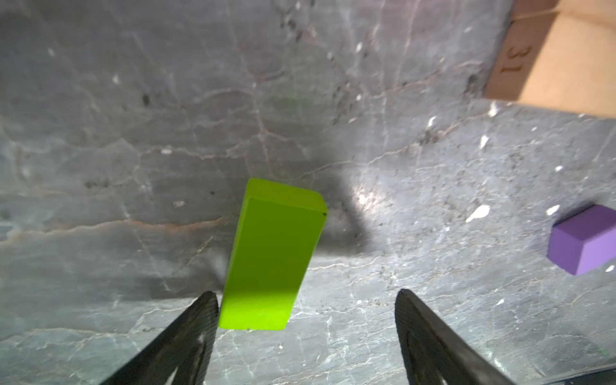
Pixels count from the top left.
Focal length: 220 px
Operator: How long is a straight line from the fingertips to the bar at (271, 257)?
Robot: about 30 millimetres
